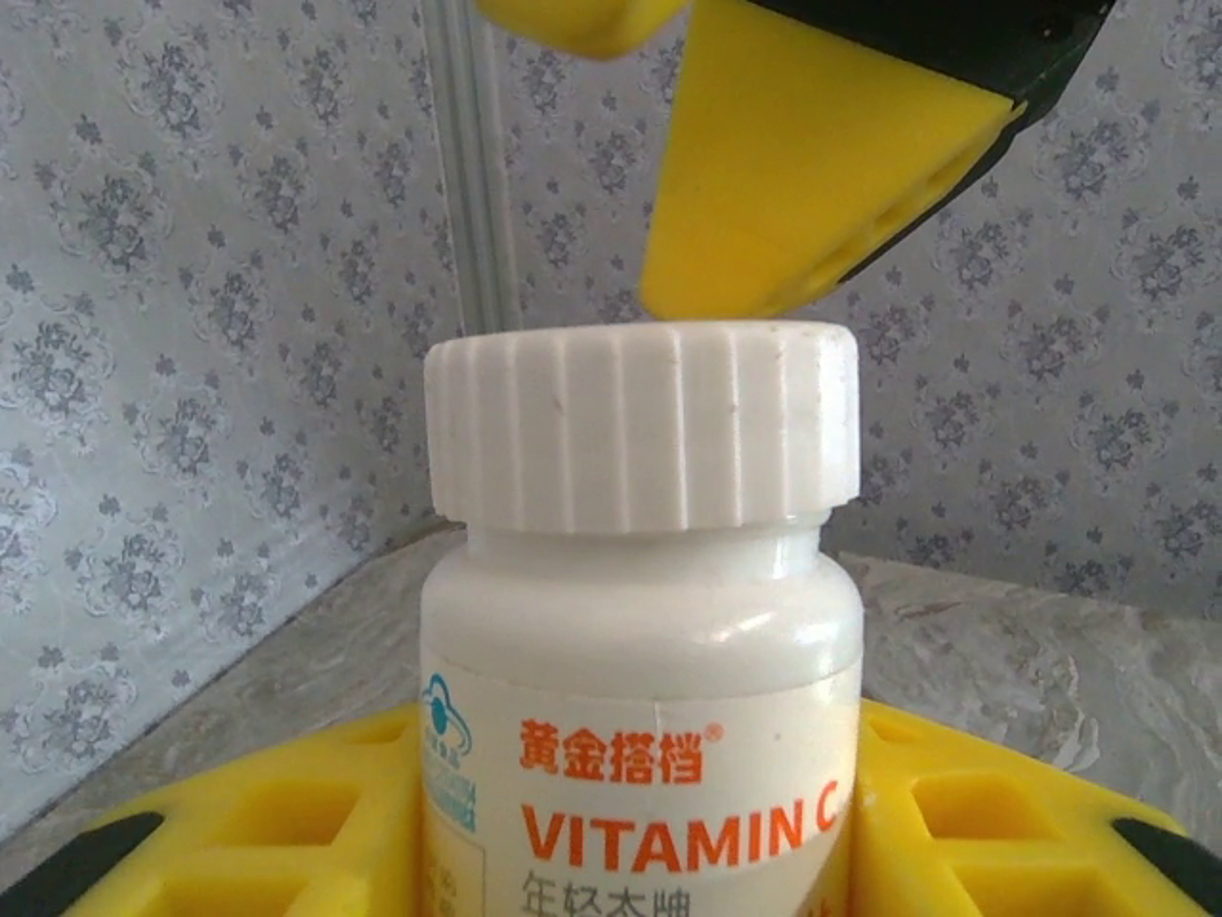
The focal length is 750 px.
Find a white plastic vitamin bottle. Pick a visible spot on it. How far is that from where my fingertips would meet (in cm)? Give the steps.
Where the fingertips would meet: pixel (630, 741), depth ≈ 9.3 cm
White plastic vitamin bottle: pixel (642, 629), depth ≈ 5.6 cm
Forward = object depth - fingertip depth = 5.6 - 9.3 = -3.7 cm
Right of the fingertips ≈ 0.0 cm
Down from the fingertips ≈ -2.2 cm
Total distance = √(forward² + right² + down²) = √((-3.7)² + 0.0² + (-2.2)²) = 4.3 cm
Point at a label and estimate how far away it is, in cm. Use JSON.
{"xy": [575, 807], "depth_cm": 5.7}
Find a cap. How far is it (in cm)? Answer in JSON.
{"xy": [684, 425], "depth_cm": 5.5}
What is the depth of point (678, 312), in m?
0.122
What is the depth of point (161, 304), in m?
0.441
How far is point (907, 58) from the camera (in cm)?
12.1
